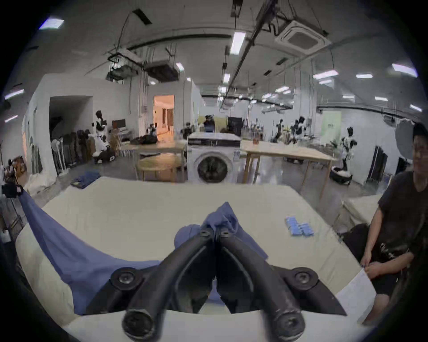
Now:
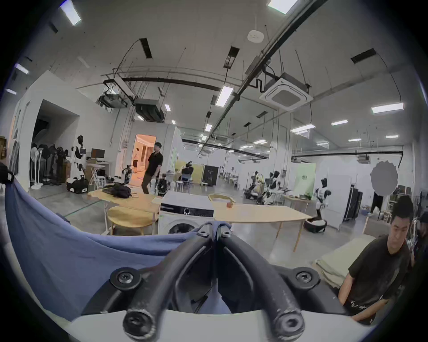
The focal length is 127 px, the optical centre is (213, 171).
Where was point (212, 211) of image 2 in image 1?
[239, 142]
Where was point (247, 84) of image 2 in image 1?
[260, 28]
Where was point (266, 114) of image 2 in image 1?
[285, 61]
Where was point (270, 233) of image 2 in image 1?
[296, 179]
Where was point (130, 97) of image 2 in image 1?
[138, 64]
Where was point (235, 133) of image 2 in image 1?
[255, 83]
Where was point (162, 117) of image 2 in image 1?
[176, 75]
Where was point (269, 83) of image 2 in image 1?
[282, 26]
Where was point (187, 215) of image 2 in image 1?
[214, 146]
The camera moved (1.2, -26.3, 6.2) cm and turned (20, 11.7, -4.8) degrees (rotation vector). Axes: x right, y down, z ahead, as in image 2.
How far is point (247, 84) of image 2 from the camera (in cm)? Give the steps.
Match in image 1: (260, 28)
Lens distortion: too large to triangulate
Depth ≈ 282.9 cm
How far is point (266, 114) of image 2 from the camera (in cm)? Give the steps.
Match in image 1: (285, 61)
Lens distortion: too large to triangulate
Depth ≈ 695.3 cm
